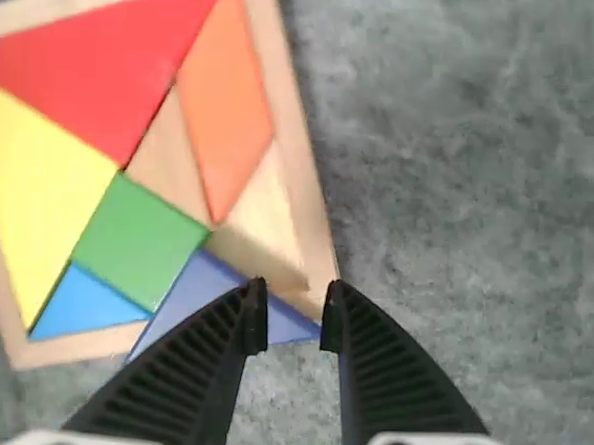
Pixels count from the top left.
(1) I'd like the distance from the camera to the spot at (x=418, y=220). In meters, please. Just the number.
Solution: 0.158
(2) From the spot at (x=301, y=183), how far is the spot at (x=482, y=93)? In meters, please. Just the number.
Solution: 0.063
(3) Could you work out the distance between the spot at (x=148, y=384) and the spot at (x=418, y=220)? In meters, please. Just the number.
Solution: 0.102
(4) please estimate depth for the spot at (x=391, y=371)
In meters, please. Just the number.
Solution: 0.095
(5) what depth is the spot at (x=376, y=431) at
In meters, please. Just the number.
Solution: 0.081
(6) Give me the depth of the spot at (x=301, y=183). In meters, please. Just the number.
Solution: 0.158
